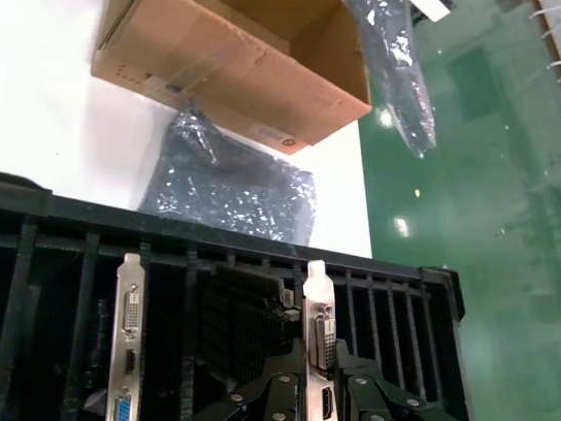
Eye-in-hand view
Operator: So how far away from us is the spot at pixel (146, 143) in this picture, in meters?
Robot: About 0.489 m from the camera.
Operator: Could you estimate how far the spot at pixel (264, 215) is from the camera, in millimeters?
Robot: Close to 540 mm.
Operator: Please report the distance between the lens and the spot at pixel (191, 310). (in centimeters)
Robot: Approximately 32.2 cm.
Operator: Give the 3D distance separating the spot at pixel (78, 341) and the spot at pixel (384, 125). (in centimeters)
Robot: My estimate is 237.9 cm.
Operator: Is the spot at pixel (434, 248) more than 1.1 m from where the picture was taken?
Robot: Yes.
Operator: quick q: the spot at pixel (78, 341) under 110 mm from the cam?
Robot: No.
